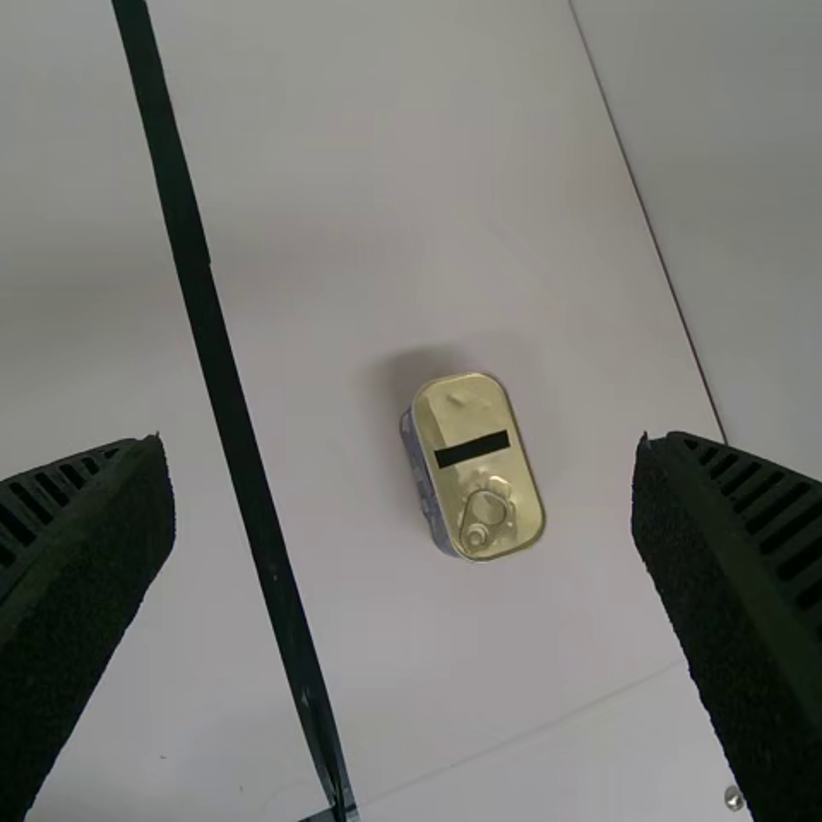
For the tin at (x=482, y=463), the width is 6.1cm.
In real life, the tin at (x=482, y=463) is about 10.1cm long.
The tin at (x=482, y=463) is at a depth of 36.5cm.
